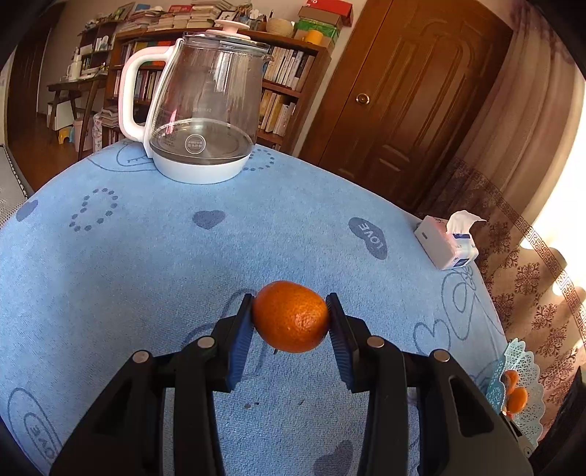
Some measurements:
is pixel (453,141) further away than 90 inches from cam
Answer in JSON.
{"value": false}

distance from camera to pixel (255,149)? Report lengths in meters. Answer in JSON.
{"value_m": 0.37}

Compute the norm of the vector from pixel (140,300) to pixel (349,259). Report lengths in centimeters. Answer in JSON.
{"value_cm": 22}

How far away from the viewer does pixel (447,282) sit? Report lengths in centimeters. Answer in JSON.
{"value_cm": 30}

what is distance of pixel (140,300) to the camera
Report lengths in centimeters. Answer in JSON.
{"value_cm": 14}

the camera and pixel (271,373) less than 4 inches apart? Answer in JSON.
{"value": false}

